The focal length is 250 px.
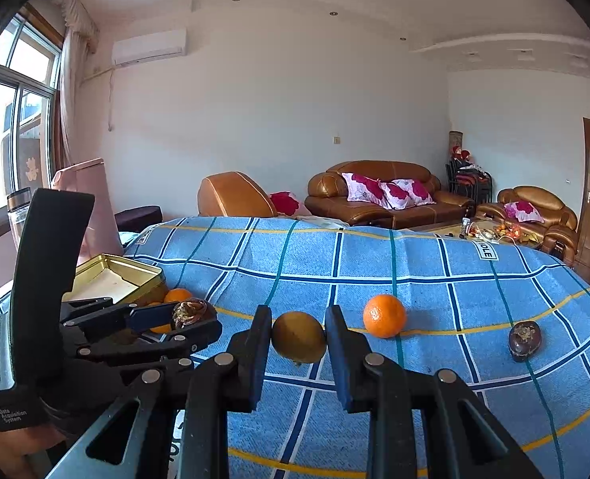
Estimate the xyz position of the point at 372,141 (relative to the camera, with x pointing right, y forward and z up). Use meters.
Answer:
(1.009, 2.921, 1.299)

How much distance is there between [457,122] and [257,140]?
11.676ft

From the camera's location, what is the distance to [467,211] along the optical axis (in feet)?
8.750

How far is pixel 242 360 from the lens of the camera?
0.255 ft

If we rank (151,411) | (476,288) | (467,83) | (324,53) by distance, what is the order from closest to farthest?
(151,411) → (476,288) → (324,53) → (467,83)

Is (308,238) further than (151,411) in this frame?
Yes

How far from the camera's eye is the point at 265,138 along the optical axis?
244.7 centimetres

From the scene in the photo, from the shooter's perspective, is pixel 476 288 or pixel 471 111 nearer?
pixel 476 288

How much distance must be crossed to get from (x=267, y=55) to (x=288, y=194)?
1.668 m

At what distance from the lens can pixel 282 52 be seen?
217.1 centimetres

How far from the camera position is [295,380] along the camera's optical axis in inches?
7.23

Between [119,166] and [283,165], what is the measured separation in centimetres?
178.2

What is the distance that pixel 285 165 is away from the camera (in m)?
2.624

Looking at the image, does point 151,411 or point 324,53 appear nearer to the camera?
point 151,411

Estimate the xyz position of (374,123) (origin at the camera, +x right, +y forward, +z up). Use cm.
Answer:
(104.1, 285.9, 154.6)

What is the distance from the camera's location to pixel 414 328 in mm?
230

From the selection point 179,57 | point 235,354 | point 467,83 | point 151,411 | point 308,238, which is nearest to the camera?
point 151,411

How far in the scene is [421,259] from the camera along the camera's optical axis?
0.300 metres

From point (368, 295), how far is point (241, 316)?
15.6 cm

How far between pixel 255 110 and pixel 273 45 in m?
0.860

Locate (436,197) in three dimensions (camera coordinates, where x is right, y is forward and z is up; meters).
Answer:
(1.880, 2.852, 0.581)

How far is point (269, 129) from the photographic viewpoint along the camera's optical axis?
7.997 feet

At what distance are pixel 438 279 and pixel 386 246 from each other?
0.287 feet
